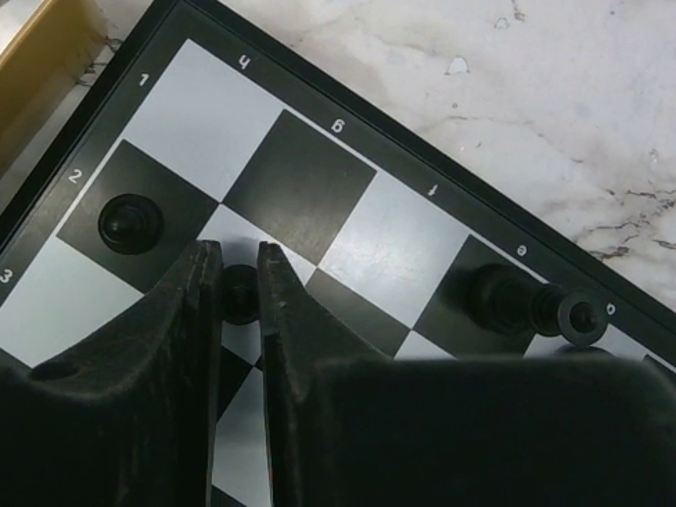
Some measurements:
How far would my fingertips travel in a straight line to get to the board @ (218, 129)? 3.6 centimeters
